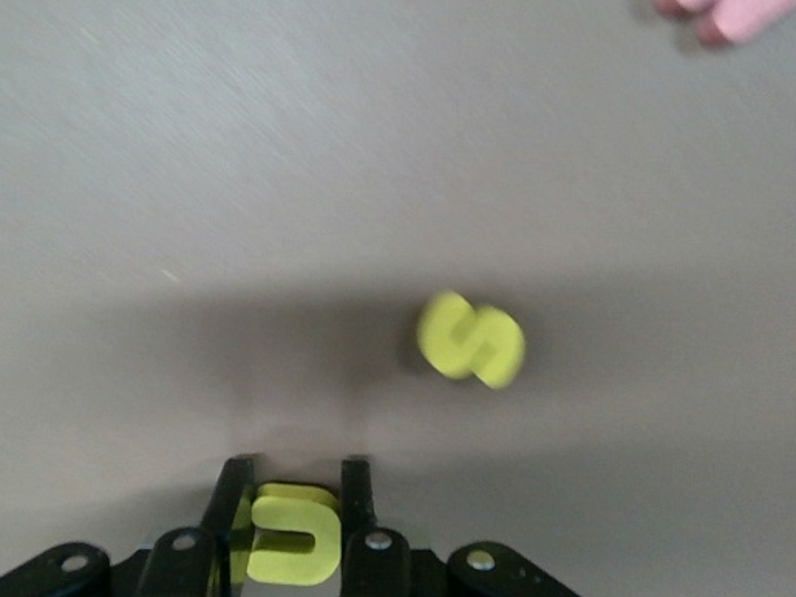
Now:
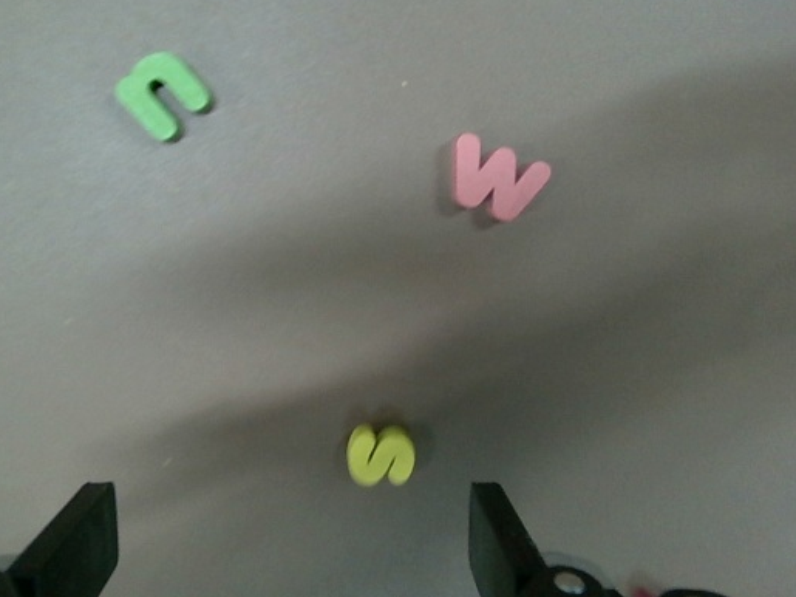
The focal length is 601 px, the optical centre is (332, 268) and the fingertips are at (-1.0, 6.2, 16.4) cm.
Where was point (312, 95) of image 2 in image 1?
out of view
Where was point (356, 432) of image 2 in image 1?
[439, 294]
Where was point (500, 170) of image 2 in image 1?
out of view
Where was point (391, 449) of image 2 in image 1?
[488, 331]
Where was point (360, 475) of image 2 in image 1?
[436, 354]
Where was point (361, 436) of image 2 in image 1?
[447, 301]
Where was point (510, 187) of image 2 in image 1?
out of view
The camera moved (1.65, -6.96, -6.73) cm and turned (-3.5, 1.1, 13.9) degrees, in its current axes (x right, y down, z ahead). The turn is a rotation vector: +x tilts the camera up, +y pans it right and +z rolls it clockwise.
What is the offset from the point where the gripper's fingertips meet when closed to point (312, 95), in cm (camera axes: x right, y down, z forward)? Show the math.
In image 1: out of view, so can't triangulate
Estimated depth: about 20.6 cm
Right of the camera = (x - centre x) * depth / focal length = (312 - 332) * 20.6 / 601 = -0.7 cm
Down from the camera = (y - centre y) * depth / focal length = (95 - 268) * 20.6 / 601 = -5.9 cm
Offset = (right, down, depth) - fingertips = (-0.7, -5.9, 20.6) - (-1.0, 6.2, 16.4) = (0.3, -12.1, 4.2) cm
Would the fingertips close on that exact spot? no
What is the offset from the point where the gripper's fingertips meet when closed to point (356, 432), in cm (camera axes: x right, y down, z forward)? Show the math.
In image 1: (439, 294)
Lens distortion: small
Corrected for the turn = (439, 294) rotated by (3.5, -1.1, -13.9) degrees = (426, 233)
Parallax in y = 233 - 432 = -199 px
Pixels from centre = 233 - 268 = -35 px
Depth = (focal length * move down - pixels from centre * move ahead) / parallax = (601 * (-6.96) - (-35) * (-6.73)) / (-199) = (-4182.96 - 235.55) / (-199) = -4418.51 / (-199) = 22.2 cm
Right of the camera = (x - centre x) * depth / focal length = (356 - 332) * 22.2 / 601 = 0.9 cm
Down from the camera = (y - centre y) * depth / focal length = (432 - 268) * 22.2 / 601 = 6.1 cm
Offset = (right, down, depth) - fingertips = (0.9, 6.1, 22.2) - (-1.0, 6.2, 16.4) = (1.9, -0.1, 5.8) cm
Would the fingertips close on that exact spot? no
